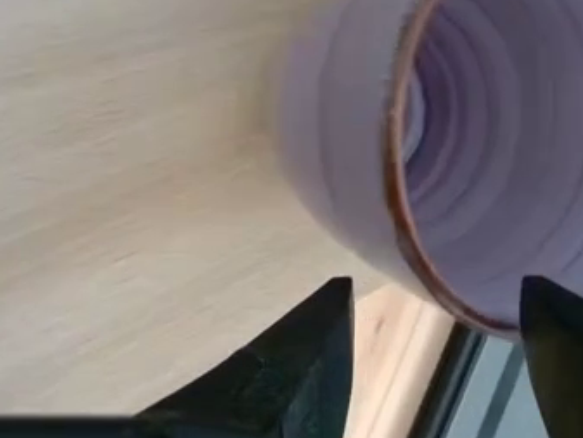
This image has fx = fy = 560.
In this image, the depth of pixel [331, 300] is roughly 93 millimeters.
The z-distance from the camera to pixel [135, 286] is 186 millimeters.
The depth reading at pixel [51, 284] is 177 millimeters.
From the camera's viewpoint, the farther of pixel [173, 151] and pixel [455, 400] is pixel [455, 400].
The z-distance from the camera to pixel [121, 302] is 186 millimeters.
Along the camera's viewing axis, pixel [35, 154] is 169 millimeters out.
